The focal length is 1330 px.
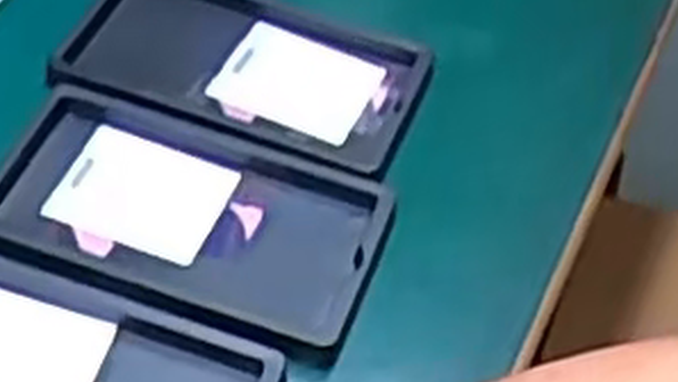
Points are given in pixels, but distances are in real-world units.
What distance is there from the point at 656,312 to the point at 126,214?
664 millimetres

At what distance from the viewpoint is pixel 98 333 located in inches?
20.25

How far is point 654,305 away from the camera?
3.659 feet

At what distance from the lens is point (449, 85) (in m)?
0.623

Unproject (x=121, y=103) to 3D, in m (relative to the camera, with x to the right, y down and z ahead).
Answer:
(-0.097, -0.039, 0.589)

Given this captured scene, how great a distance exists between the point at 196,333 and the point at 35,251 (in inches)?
2.95

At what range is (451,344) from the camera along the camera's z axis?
53.8cm

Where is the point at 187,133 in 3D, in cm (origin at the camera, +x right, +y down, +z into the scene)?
(-6.7, -2.6, 58.7)

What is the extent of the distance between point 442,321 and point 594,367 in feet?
0.379

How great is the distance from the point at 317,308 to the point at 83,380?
0.095 meters

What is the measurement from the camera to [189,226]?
57.2cm

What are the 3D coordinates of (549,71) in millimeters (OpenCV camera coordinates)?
(102, -58, 653)

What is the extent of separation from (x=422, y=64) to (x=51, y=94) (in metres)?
0.172

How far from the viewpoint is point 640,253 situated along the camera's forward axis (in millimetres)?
1095

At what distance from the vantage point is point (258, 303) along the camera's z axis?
1.700 ft

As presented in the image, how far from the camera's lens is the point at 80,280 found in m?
0.517

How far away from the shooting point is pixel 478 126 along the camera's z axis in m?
0.613

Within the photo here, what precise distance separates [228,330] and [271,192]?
0.270 feet
